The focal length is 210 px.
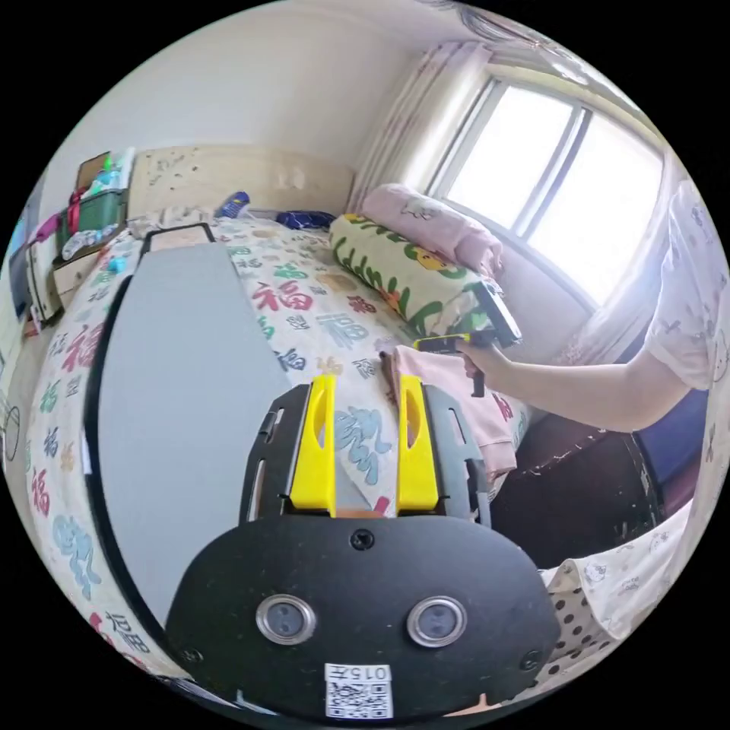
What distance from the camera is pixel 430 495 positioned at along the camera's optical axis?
0.06m

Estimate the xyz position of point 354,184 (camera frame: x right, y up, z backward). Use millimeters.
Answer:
(-134, 1999, -1743)

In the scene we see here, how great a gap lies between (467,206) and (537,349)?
1266mm

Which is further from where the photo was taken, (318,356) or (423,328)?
(423,328)

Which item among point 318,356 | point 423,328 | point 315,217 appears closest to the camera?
point 318,356

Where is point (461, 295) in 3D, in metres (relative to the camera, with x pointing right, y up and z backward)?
(0.368, 0.302, -0.759)

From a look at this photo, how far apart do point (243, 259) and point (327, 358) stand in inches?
29.61

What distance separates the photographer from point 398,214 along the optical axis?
95.8 cm

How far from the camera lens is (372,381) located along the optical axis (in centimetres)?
63.2

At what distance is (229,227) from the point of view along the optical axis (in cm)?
110.9

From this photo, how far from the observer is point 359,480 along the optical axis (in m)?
0.40

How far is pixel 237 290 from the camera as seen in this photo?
0.68 meters

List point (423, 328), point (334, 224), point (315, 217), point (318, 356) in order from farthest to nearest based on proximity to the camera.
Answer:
point (315, 217) > point (334, 224) > point (423, 328) > point (318, 356)

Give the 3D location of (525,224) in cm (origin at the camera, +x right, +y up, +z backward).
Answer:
(109.7, 102.2, -101.1)

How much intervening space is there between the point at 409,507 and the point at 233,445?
15.84 inches

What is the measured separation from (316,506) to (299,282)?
0.97 m

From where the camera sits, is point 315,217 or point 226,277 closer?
point 226,277

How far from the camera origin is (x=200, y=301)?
22.55 inches

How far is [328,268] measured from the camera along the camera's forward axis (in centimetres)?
110.8

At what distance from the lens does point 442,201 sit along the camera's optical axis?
142.1 cm

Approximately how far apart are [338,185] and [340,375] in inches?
89.37

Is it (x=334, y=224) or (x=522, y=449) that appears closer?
(x=522, y=449)

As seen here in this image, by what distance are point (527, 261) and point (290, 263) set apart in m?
1.35
